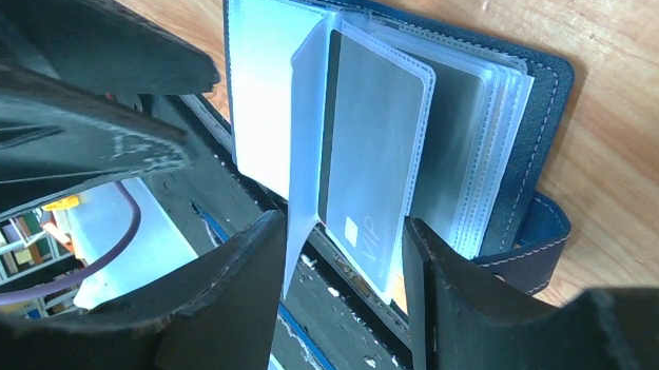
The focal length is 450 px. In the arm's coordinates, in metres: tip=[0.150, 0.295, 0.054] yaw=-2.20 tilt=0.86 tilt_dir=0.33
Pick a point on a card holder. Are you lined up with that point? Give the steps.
Card holder: at (375, 149)
Going straight down, the gripper lands at: (379, 203)
Offset right in the image ≈ -0.003 m
Offset up in the image ≈ 0.019 m
Image right, in the arm's axes = (cos(yaw), sin(yaw)) = (cos(-2.20), sin(-2.20)) = (-0.589, -0.808)
Image up, in the arm's axes = (-sin(yaw), cos(yaw)) = (0.808, -0.589)
Move = offset right · image right + offset up · image up = -0.003 · (-0.589, -0.808) + 0.019 · (0.808, -0.589) = (0.017, -0.009) m
New position = tip + move = (0.150, 0.295) + (0.017, -0.009) = (0.167, 0.286) m
Distance to move = √(0.017² + (-0.009)²) = 0.019 m
Lined up (within 0.02 m)? 0.019 < 0.02, so yes
